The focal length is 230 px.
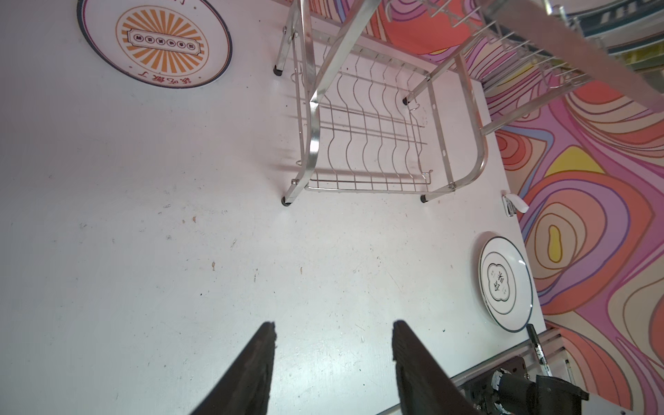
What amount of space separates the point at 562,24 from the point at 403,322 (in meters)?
0.153

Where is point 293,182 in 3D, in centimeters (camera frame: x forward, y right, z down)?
(29.8, -5.2, -2.6)

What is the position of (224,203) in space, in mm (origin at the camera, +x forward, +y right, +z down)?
(335, -158, -1)

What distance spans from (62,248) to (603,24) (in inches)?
20.58

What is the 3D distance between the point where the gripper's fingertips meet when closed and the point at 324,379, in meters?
0.310

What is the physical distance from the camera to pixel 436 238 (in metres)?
0.507

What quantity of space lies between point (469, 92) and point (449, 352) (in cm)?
45.7

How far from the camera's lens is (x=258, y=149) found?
375mm

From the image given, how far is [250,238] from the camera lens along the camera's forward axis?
0.339 metres

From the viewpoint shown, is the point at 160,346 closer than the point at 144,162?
Yes

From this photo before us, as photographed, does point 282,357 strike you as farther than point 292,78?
No

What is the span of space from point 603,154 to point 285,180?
758mm

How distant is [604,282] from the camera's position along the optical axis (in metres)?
0.558

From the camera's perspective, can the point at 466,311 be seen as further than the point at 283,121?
Yes

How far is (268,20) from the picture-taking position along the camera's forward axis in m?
0.441

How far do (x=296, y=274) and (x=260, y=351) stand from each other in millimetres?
286

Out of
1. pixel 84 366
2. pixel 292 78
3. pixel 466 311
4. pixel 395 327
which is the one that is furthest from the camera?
pixel 466 311

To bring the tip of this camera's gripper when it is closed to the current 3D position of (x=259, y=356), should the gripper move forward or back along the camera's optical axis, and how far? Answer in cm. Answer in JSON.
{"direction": "back", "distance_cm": 1.8}

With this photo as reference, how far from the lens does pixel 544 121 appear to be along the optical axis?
0.670 meters

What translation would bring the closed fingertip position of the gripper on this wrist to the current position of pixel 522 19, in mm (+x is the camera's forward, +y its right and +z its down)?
(14, 88, -131)

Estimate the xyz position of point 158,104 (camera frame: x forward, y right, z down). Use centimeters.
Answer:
(32.6, -24.7, -13.1)

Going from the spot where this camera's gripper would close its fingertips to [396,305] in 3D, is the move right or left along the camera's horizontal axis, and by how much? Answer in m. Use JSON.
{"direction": "right", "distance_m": 0.115}

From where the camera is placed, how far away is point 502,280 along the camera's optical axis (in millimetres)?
564

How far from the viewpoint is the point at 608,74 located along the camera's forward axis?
15.5 centimetres

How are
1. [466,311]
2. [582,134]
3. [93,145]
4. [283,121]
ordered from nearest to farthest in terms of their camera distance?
1. [93,145]
2. [283,121]
3. [466,311]
4. [582,134]

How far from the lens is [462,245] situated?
539 mm

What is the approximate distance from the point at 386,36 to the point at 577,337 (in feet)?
2.893
